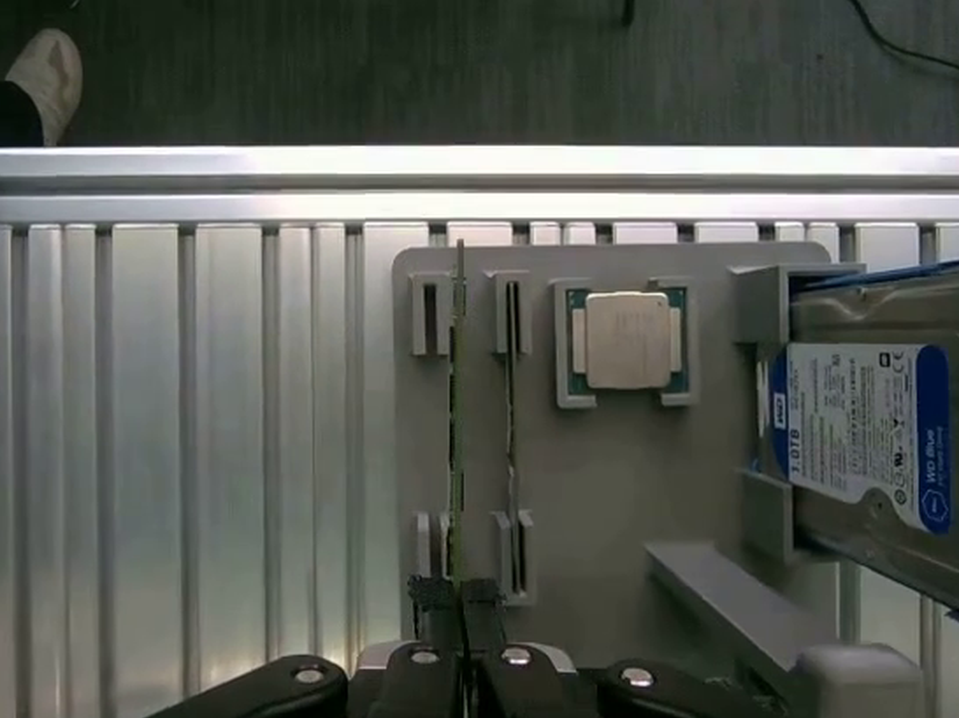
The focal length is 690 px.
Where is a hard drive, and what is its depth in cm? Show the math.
Pixel: (875, 425)
Edges: (873, 274), (873, 569)
Span in pixels = 569 - 274 = 295 px
Physical span ≈ 10.5 cm
Distance = focal length × physical span / span in pixels = 690 × 10.5 / 295 = 24.6 cm
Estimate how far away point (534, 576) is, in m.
0.305
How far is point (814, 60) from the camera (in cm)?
121.3
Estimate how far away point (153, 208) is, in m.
0.327
